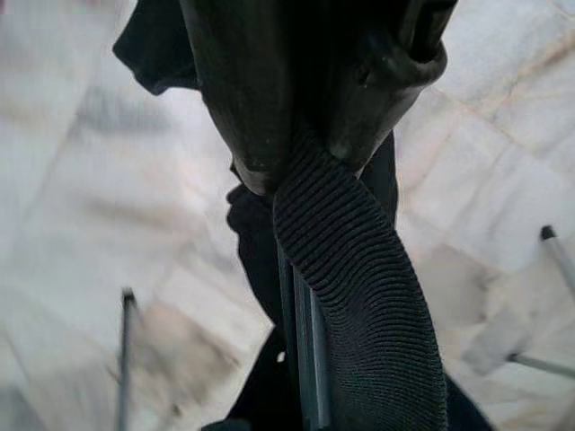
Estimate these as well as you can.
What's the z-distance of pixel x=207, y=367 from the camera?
approx. 102.5 centimetres
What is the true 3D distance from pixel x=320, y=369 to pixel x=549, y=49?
approx. 94.5 centimetres
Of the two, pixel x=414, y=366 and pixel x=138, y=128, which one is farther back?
pixel x=138, y=128
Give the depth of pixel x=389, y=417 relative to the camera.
approx. 9.7 centimetres
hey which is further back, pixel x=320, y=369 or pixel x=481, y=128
pixel x=481, y=128
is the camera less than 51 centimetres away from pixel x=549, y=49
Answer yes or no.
no
